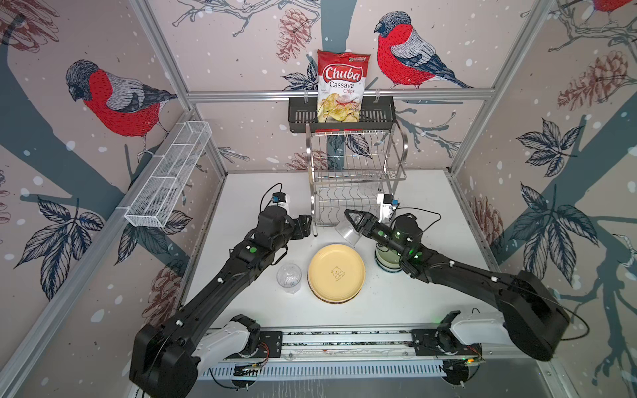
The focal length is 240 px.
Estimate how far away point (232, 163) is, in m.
1.24
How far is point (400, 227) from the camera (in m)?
0.61
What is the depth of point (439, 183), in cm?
119.5
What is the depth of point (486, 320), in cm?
54.3
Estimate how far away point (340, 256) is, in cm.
89.4
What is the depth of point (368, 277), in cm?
88.6
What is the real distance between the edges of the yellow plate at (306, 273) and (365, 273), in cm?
20.8
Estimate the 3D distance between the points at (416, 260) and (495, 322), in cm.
19.7
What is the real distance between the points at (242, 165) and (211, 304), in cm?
89.6
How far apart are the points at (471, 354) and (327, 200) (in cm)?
69.7
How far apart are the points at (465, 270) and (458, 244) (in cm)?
48.6
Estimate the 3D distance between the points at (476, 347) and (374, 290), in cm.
33.7
